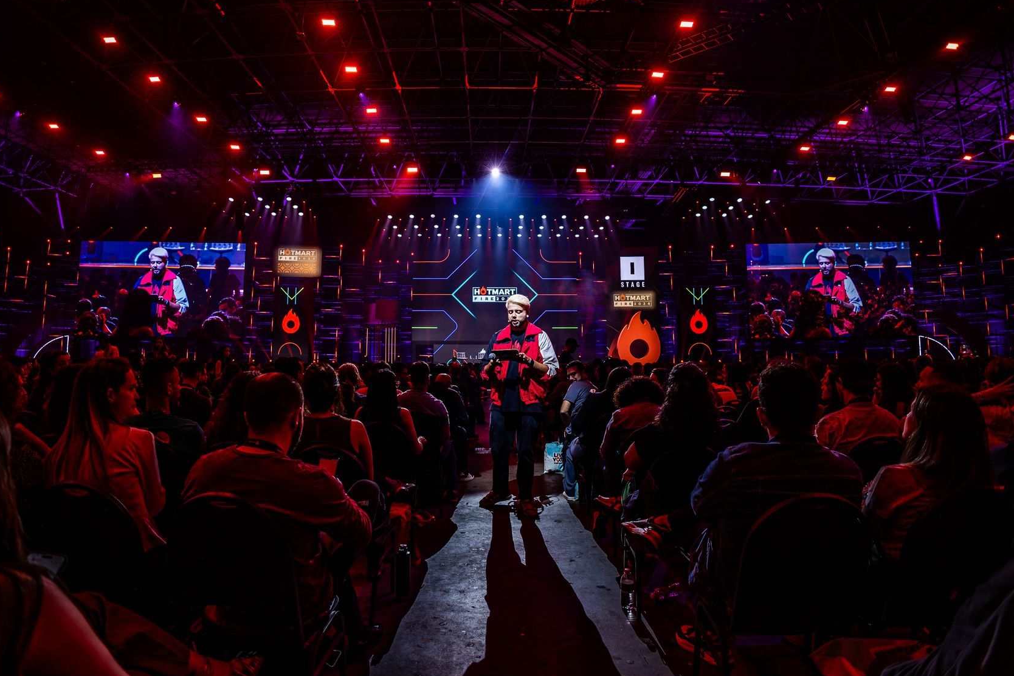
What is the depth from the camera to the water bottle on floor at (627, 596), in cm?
355.3
